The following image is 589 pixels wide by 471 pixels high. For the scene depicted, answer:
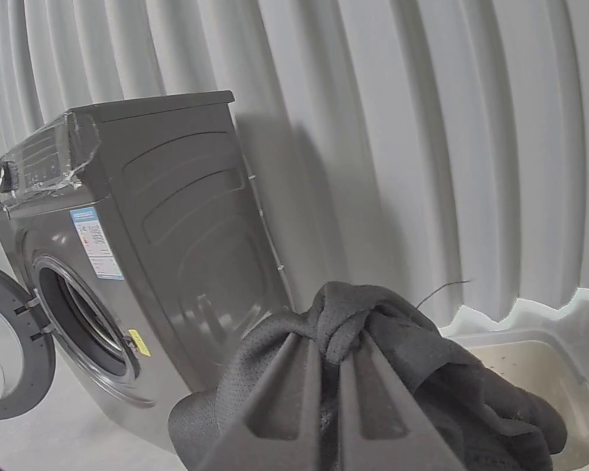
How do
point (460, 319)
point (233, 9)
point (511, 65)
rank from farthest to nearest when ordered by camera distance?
1. point (460, 319)
2. point (233, 9)
3. point (511, 65)

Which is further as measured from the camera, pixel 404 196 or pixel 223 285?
pixel 404 196

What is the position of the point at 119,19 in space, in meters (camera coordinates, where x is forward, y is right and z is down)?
(0.778, -0.611, -0.679)

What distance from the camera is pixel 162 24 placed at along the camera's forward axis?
73.5 centimetres

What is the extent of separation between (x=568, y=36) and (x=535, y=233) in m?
0.538

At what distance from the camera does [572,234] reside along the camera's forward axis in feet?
2.148

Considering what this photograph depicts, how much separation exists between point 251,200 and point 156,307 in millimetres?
348

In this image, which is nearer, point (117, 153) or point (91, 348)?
point (117, 153)

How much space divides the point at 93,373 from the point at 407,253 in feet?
3.008

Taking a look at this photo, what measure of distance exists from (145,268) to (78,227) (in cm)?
11.6

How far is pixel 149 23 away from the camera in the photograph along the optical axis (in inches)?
32.49

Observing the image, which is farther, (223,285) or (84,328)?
(84,328)

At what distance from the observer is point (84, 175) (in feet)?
1.164

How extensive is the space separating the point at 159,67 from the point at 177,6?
22.5 centimetres

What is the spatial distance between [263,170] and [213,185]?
11.14 inches

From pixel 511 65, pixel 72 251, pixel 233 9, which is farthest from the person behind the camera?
pixel 233 9

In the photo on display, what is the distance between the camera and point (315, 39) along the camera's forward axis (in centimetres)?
65.8

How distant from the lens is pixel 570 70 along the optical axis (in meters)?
0.489

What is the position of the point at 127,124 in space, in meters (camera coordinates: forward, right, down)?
(0.409, -0.256, -0.155)

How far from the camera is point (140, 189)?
435 mm

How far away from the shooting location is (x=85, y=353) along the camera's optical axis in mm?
691

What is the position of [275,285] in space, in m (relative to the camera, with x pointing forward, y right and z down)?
(0.788, -0.048, 0.127)

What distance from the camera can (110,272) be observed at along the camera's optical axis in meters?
0.421
